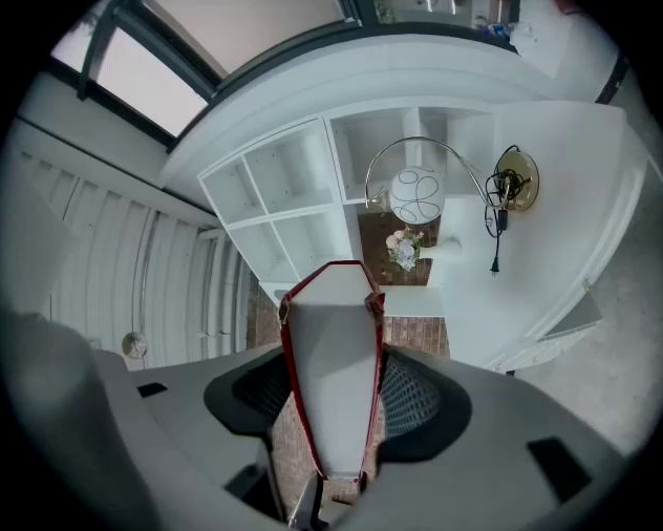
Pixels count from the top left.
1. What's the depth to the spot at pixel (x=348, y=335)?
7.5 centimeters.
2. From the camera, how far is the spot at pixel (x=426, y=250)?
71.9 centimeters.
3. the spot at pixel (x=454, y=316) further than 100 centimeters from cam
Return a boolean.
False
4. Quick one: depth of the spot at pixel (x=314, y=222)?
94.6 centimeters.
